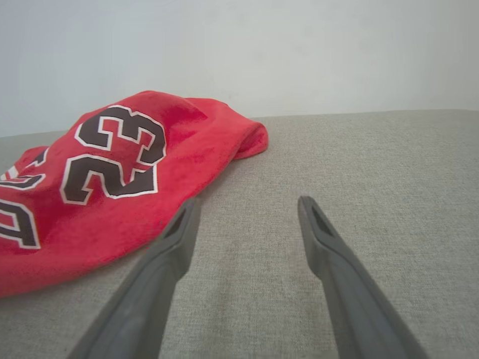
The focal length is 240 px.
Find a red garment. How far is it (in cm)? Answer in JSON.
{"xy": [44, 225], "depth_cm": 16.2}
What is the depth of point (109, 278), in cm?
17.0
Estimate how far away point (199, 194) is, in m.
0.230
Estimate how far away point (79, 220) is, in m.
0.173
